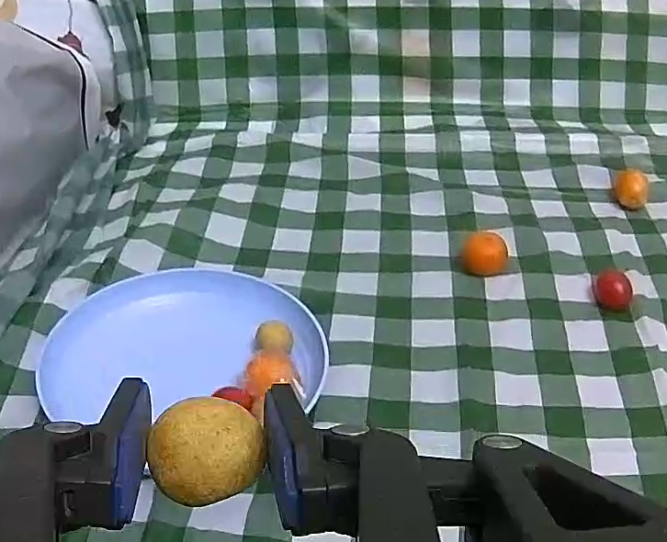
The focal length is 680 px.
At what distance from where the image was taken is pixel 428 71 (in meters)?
0.791

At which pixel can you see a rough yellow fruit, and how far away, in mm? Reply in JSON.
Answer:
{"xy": [206, 451], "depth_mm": 126}

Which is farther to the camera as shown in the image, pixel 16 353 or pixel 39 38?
pixel 39 38

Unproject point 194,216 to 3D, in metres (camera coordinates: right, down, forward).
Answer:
(-0.127, -0.050, 0.621)

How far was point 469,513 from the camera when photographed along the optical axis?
3.77 inches

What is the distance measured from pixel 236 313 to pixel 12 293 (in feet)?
0.582

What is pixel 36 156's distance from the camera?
2.032 ft

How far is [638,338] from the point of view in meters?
0.499

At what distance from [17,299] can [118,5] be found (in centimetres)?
40.5

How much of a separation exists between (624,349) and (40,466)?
48.6cm

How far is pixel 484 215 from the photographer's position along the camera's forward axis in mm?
637

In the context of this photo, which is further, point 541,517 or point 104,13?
point 104,13

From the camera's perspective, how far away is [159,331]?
502 mm

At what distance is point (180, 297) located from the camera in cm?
52.8

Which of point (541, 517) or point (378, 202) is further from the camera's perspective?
point (378, 202)

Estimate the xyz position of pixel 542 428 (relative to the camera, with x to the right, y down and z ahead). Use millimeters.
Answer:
(140, 103, 433)

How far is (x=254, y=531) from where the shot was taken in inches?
14.63

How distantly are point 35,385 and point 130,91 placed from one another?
424 millimetres
